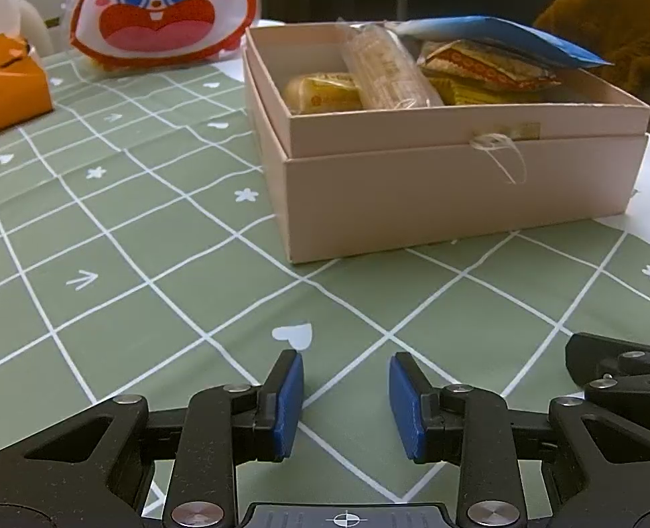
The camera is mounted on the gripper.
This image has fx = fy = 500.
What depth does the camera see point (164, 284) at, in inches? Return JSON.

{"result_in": 8.4}

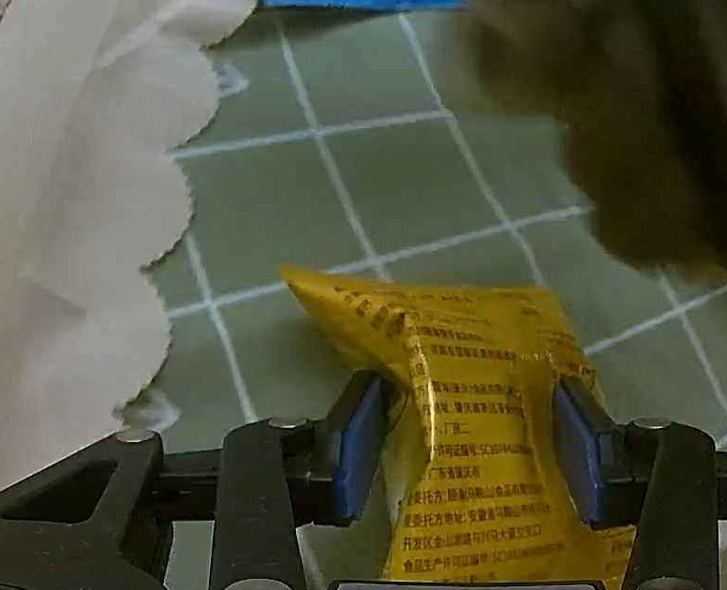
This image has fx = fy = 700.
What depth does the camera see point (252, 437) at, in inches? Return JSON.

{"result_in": 4.0}

